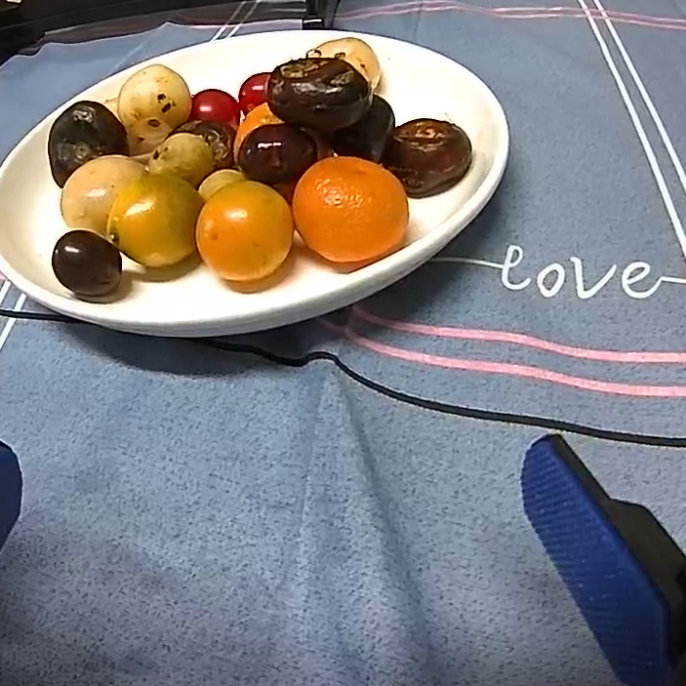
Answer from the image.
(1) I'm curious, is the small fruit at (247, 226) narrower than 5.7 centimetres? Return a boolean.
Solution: true
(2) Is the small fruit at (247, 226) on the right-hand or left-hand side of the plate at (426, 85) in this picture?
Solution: left
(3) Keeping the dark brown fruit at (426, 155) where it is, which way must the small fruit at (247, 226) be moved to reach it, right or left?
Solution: right
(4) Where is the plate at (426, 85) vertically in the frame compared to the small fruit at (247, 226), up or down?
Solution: up
